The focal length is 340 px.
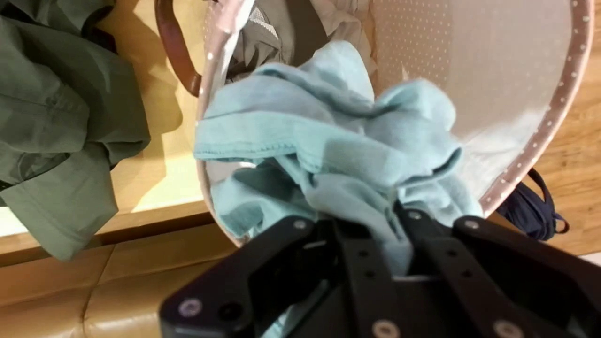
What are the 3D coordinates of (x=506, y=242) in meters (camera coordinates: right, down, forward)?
(0.065, 0.023, 0.110)

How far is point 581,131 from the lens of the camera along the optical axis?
1.538 metres

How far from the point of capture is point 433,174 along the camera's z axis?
5.39 inches

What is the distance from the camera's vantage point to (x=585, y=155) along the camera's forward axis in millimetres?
1597

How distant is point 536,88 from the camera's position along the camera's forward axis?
0.341 metres

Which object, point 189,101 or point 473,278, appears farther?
point 189,101

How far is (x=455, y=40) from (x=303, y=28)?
0.795ft

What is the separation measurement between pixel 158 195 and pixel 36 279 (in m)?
0.653

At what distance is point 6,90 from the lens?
0.480 m

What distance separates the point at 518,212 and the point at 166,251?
3.619ft

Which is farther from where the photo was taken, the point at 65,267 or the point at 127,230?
the point at 127,230

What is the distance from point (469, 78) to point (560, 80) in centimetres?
12.6

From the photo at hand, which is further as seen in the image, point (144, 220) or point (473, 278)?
point (144, 220)

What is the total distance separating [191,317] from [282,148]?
7.5 cm

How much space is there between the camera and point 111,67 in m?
0.569

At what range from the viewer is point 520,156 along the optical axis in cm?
34.9

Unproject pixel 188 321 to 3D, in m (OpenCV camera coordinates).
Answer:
(-0.026, 0.035, 0.079)

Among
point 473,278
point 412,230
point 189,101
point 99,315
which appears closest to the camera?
point 473,278

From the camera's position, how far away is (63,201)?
23.80 inches

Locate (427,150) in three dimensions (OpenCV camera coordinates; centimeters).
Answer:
(4.9, -0.7, 13.5)

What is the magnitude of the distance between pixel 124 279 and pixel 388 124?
3.685 ft

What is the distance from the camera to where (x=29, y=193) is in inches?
22.97

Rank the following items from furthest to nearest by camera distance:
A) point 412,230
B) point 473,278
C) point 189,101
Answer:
1. point 189,101
2. point 412,230
3. point 473,278
